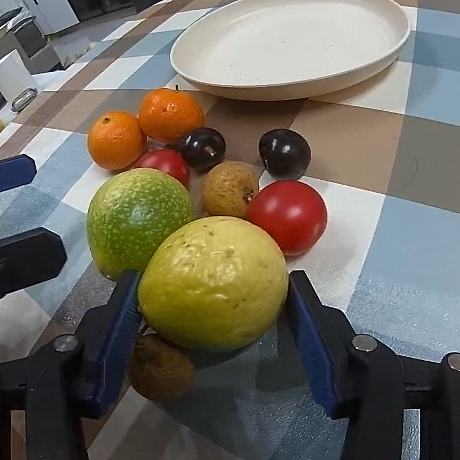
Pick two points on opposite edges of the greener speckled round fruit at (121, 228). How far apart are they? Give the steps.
Physical size ≈ 5.0 cm
Opposite edges: (92, 258), (172, 177)
Size in the image = √((172 - 92)² + (258 - 177)²) = 114 px
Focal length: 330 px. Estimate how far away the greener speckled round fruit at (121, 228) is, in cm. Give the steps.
Depth = focal length × physical size / size in the image = 330 × 5.0 / 114 = 14.5 cm
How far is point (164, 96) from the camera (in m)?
0.207
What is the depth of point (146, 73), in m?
0.340
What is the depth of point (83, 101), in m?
0.349
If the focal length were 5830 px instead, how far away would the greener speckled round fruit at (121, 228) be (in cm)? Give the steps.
Depth = focal length × physical size / size in the image = 5830 × 5.0 / 114 = 255.7 cm
